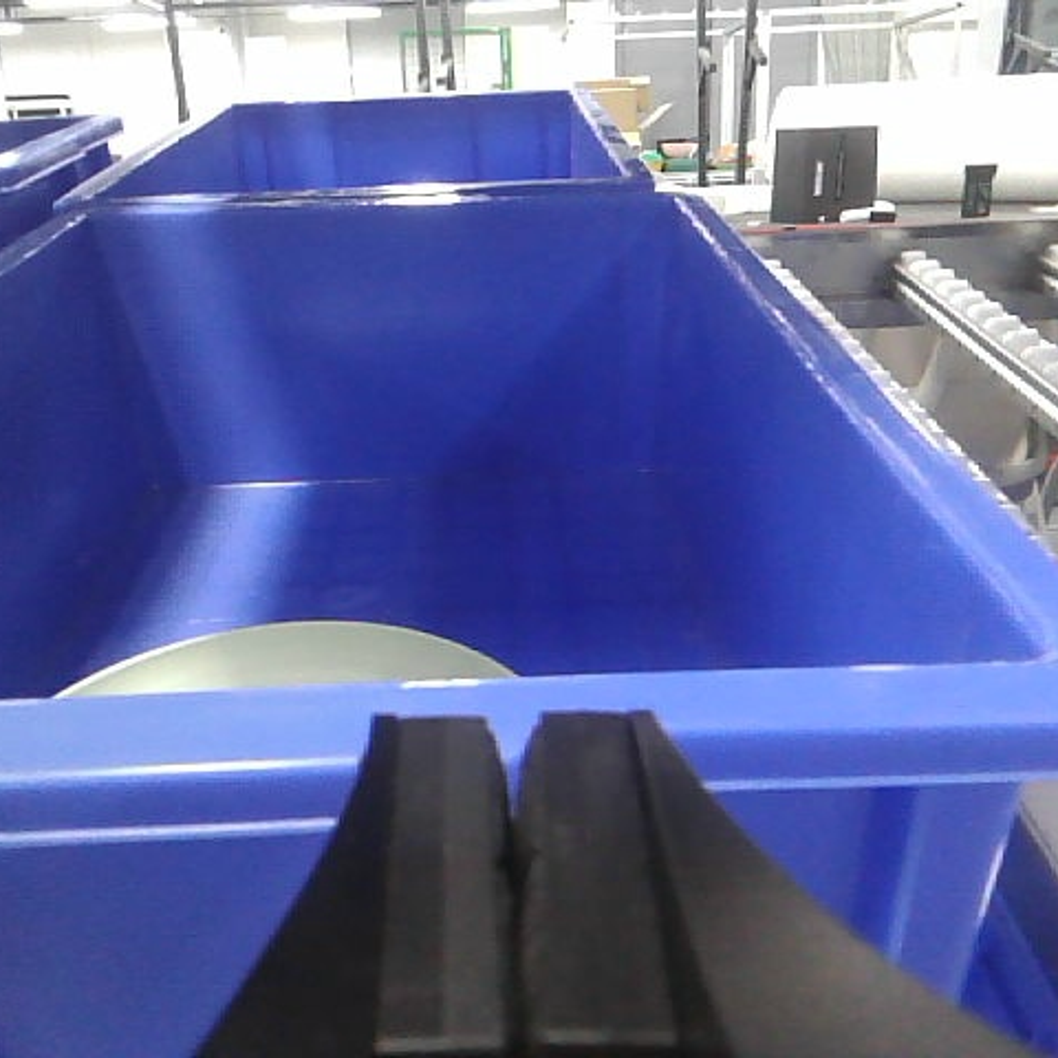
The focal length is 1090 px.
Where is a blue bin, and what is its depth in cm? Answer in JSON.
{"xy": [501, 142], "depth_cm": 107.4}
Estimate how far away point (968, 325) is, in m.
1.001
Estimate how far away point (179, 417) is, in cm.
63.6
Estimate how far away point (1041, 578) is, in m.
0.233
